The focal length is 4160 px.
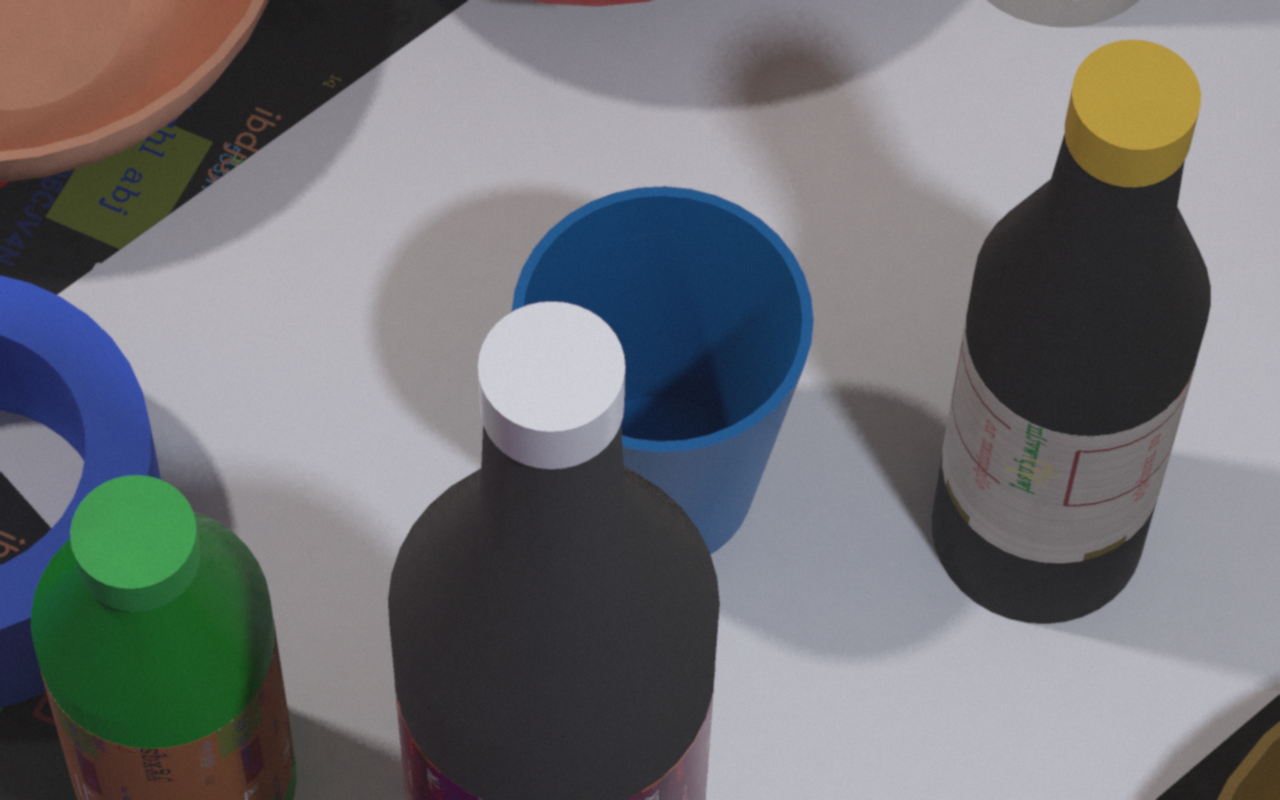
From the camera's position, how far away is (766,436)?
1.095 metres

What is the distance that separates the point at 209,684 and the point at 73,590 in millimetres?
41

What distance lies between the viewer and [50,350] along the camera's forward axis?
1.135m

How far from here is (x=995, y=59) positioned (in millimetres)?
1239

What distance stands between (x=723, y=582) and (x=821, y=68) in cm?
17.1

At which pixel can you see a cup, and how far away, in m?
(687,336), 1.155 m

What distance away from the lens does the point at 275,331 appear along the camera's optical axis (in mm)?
1194

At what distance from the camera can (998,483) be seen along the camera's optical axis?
109.1cm

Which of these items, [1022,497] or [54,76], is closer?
[1022,497]

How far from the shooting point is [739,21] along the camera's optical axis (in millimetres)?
1244

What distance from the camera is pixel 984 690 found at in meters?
1.145

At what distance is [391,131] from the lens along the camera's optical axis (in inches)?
48.23

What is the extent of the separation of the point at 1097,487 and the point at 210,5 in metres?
0.317

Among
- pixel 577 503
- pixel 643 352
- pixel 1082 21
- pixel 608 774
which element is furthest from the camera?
pixel 1082 21

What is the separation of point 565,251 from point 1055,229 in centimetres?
15.8

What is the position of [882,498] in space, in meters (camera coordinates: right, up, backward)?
(0.068, -0.028, -1.172)

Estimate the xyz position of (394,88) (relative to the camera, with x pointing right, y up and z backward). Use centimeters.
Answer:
(-7.3, 9.2, -123.2)
